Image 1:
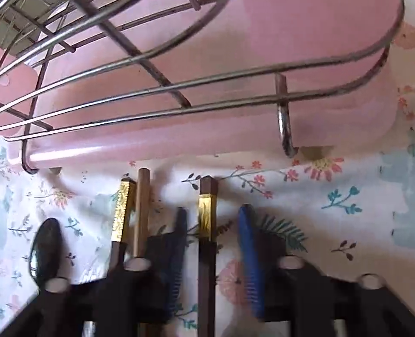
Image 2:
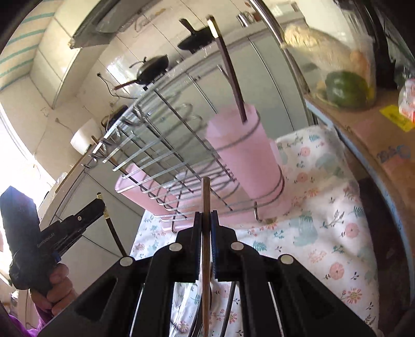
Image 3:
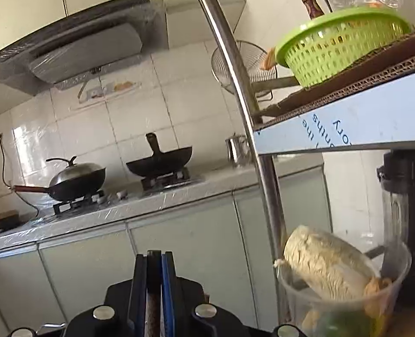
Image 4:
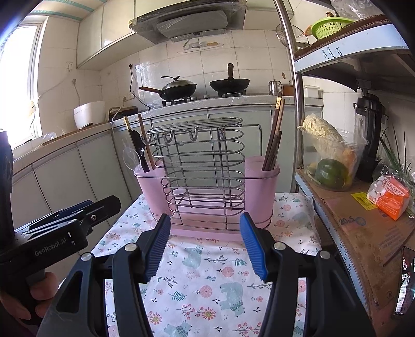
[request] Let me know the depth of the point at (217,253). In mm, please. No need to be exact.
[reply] Close to 291 millimetres.
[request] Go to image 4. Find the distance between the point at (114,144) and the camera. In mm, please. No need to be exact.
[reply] Somewhere near 1103 millimetres.
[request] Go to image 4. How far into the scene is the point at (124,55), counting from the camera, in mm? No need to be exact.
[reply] Maybe 1196 millimetres.
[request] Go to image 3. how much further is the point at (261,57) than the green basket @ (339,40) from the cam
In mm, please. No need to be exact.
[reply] The point at (261,57) is farther by 283 millimetres.
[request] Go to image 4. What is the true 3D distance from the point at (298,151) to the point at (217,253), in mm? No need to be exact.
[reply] I'd say 445 millimetres.
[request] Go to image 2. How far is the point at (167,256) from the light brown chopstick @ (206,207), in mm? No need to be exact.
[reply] I'd say 58 millimetres.
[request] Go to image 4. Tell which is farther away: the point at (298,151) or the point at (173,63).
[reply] The point at (173,63) lies farther out.
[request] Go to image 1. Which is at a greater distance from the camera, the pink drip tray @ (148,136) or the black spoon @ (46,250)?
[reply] The farther one is the black spoon.
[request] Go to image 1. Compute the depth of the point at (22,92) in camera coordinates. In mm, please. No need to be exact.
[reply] 148 millimetres from the camera.
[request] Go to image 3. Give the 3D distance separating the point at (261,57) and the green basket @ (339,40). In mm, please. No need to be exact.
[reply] The distance is about 299 millimetres.
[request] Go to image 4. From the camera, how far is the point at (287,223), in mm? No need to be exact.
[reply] The depth is 321 millimetres.
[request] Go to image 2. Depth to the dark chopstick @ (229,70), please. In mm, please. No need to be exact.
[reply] 135 millimetres from the camera.
